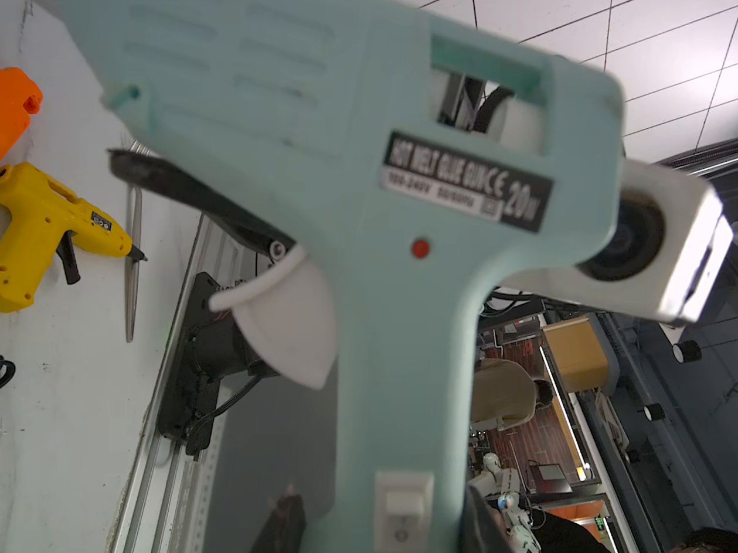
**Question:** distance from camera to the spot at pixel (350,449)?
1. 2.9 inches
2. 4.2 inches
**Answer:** 1. 2.9 inches

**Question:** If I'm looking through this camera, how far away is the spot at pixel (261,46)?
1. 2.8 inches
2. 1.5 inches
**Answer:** 1. 2.8 inches

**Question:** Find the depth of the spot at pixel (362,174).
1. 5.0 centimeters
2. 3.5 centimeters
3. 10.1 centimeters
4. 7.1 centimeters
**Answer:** 4. 7.1 centimeters

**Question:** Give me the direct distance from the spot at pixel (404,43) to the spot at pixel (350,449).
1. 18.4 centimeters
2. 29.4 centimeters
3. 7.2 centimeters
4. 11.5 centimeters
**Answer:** 3. 7.2 centimeters

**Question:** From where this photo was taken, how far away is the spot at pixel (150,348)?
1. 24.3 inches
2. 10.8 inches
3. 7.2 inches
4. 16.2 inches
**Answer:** 4. 16.2 inches

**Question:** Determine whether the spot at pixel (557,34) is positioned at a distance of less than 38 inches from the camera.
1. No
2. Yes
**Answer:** 2. Yes

